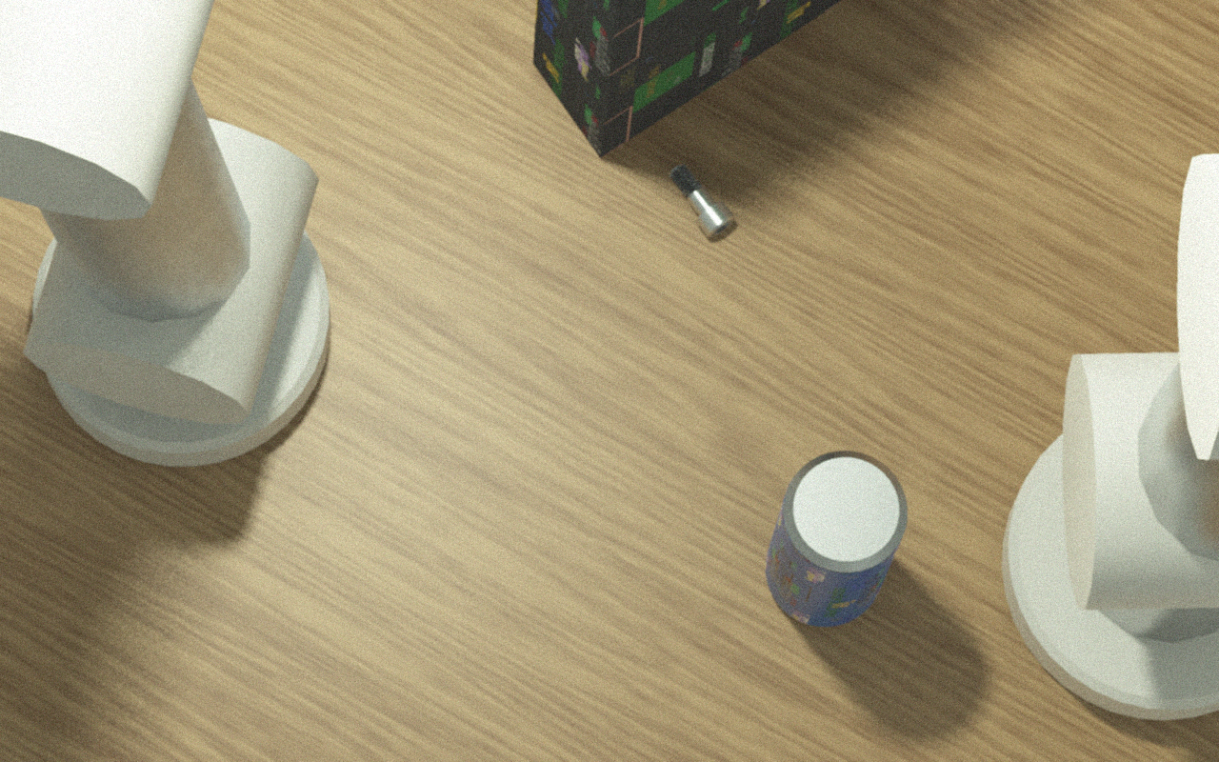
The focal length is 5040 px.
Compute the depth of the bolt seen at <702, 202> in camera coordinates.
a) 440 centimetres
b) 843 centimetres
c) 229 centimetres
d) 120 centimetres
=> c
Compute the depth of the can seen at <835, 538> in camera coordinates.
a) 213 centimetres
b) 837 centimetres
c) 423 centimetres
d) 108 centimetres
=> a
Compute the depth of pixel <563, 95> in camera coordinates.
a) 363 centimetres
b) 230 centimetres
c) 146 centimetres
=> b
